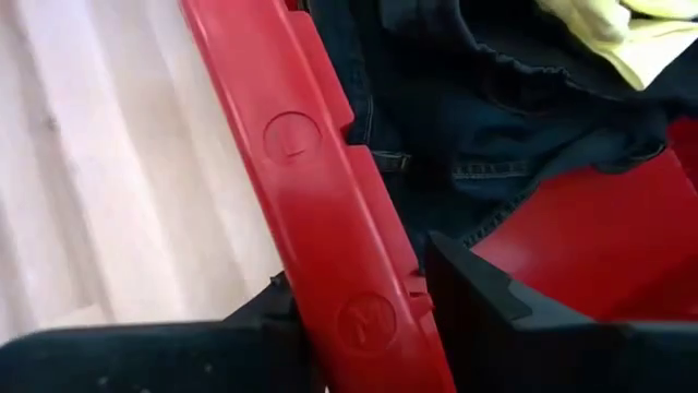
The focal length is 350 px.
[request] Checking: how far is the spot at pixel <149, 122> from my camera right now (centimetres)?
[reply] 27.2
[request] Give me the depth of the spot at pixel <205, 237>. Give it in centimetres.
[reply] 26.2
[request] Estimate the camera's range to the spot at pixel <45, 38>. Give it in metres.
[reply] 0.271
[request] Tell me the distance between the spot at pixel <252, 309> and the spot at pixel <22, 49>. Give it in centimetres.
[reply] 33.2
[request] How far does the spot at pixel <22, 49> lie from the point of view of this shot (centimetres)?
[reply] 26.6
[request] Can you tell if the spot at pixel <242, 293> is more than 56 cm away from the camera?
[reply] No
